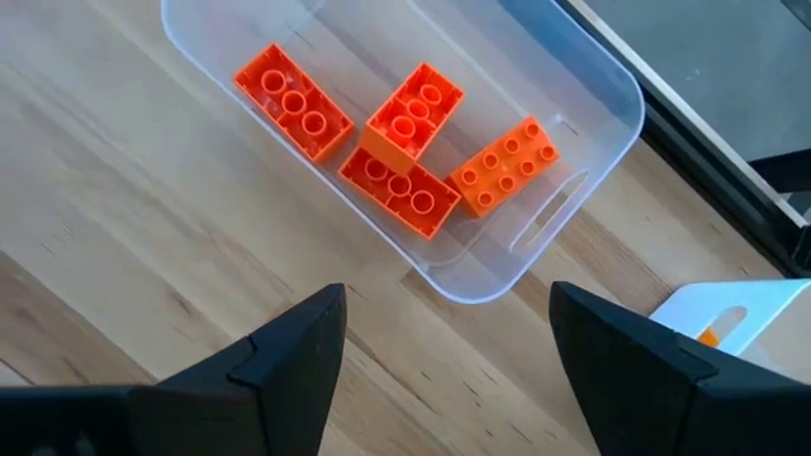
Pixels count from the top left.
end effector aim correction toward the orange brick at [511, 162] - 2.0 inches to the right and 0.2 inches up
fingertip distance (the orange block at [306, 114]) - 6.5 inches
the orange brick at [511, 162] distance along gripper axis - 6.0 inches
